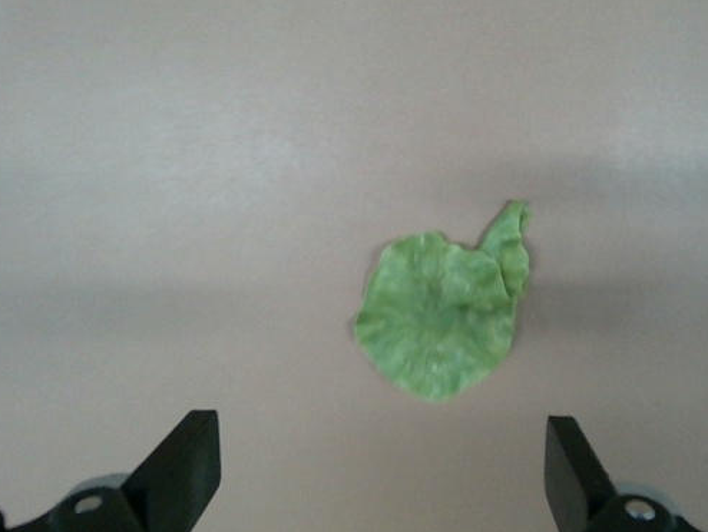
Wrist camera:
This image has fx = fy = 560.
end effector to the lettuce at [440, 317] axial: 23.6 cm
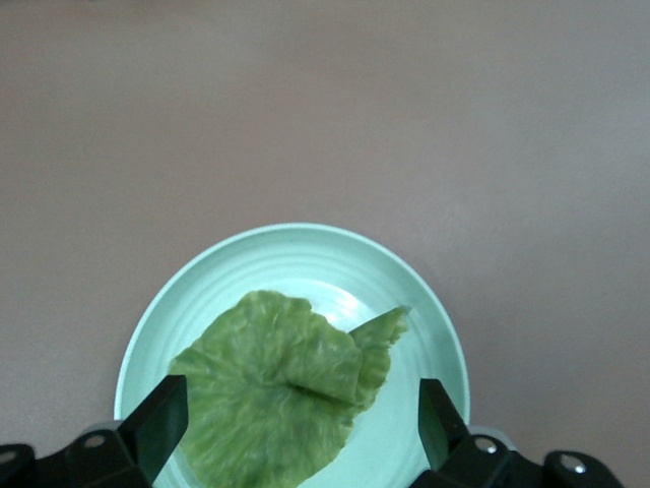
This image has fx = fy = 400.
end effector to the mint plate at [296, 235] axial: 10.2 cm
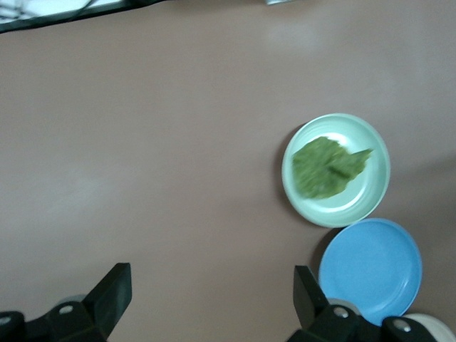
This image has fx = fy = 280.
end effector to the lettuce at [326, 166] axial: 34.2 cm
